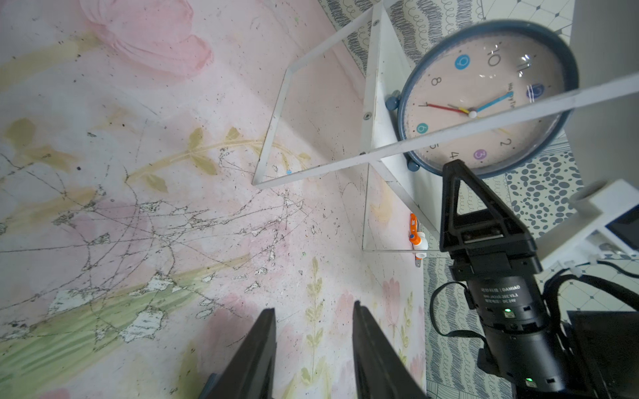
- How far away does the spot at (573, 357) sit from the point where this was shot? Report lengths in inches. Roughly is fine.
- about 8in
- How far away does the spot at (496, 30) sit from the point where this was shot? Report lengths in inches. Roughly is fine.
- about 6in
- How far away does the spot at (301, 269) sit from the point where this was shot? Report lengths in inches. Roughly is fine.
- about 13in
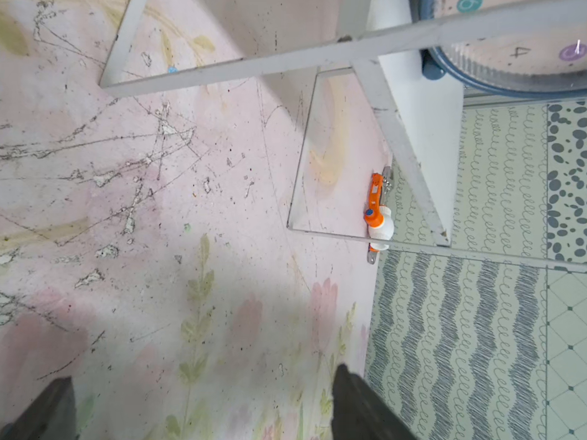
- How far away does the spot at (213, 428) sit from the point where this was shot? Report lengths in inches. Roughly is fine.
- about 14in
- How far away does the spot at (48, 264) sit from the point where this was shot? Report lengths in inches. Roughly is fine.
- about 7in
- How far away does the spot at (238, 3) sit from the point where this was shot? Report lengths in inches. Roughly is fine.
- about 13in
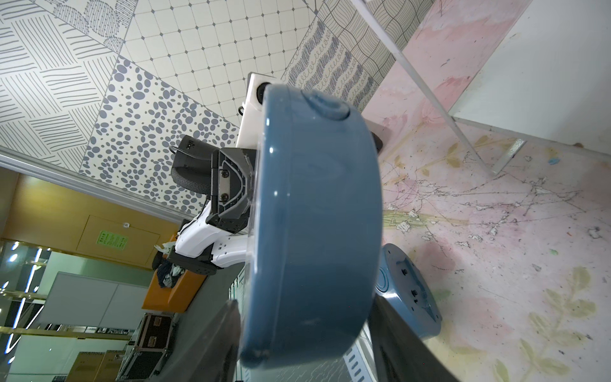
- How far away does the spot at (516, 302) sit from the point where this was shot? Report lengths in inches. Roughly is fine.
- about 11in
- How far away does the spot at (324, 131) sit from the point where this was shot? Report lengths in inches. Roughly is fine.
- about 3in
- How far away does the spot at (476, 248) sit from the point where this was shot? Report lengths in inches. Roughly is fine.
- about 13in
